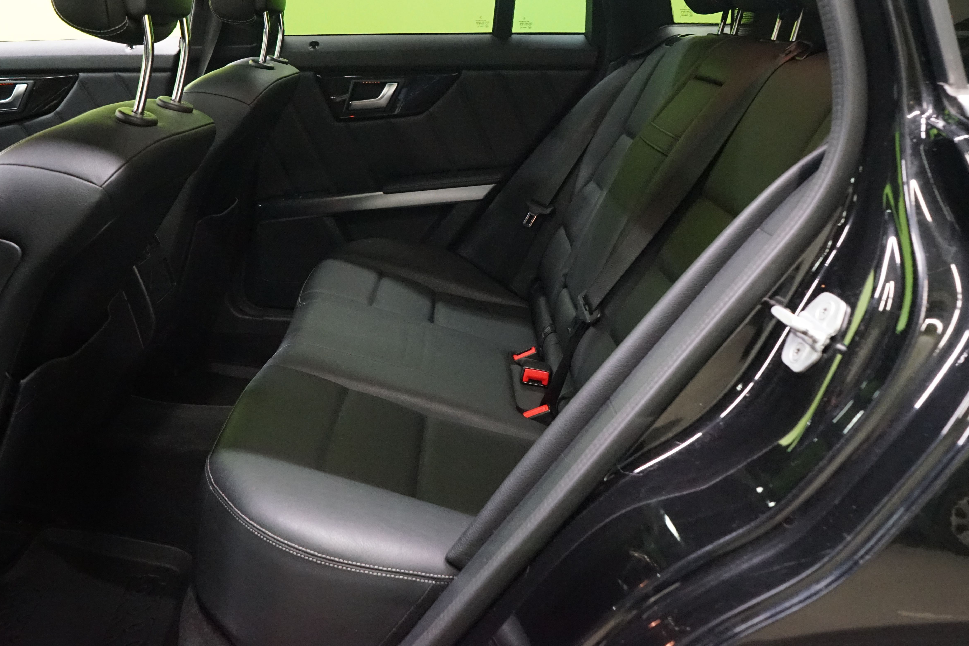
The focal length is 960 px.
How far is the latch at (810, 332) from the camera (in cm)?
83.3
